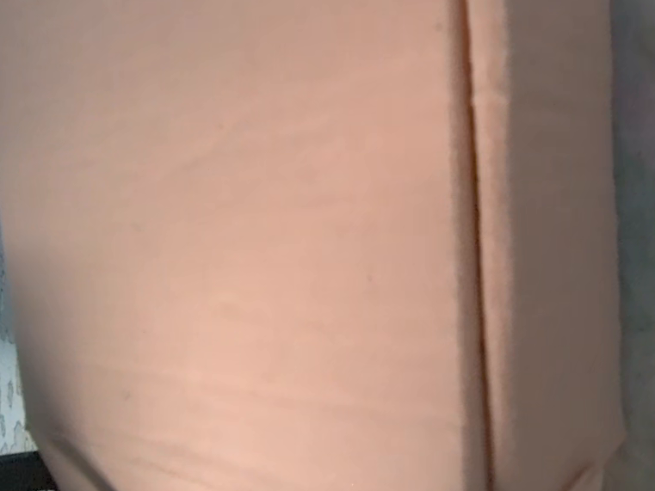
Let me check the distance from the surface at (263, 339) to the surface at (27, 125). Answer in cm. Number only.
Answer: 9.8
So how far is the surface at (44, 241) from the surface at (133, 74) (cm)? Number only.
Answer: 5.8
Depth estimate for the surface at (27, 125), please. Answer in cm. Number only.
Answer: 16.6
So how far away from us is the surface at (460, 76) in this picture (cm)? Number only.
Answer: 7.3
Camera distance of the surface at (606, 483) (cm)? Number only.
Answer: 10.5
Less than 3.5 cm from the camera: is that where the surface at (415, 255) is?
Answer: No
